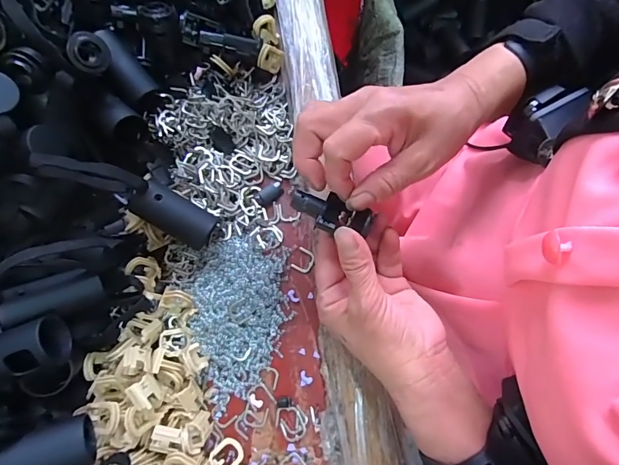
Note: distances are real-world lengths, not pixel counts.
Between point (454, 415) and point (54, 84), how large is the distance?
351 mm

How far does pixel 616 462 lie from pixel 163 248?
0.313 metres

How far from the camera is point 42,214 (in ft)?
0.955

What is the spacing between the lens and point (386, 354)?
0.752ft

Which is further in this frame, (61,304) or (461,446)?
(61,304)

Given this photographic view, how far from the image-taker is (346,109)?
23.3 cm

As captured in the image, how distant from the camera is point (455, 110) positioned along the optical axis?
23.0 centimetres

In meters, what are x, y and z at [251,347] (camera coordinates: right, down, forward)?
(-0.047, 0.094, 0.321)

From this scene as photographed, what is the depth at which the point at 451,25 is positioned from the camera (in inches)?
24.25

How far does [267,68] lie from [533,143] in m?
0.236

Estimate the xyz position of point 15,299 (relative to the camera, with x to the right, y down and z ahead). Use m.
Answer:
(-0.189, 0.043, 0.260)

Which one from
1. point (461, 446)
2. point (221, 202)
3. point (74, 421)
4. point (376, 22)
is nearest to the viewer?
point (461, 446)

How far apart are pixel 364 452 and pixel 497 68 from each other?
286 mm

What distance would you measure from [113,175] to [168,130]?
0.081 meters

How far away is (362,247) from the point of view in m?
0.238

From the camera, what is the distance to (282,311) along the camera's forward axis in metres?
0.327

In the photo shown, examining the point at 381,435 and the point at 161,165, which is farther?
the point at 161,165

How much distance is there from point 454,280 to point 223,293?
182 mm

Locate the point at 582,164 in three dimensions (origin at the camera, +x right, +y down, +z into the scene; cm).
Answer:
(12.3, -3.1, 17.0)

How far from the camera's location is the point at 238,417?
0.317 meters

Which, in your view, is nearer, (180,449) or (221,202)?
(180,449)

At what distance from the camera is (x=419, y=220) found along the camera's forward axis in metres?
0.404

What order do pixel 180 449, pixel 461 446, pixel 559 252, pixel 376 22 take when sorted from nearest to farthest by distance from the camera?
pixel 559 252 < pixel 461 446 < pixel 180 449 < pixel 376 22
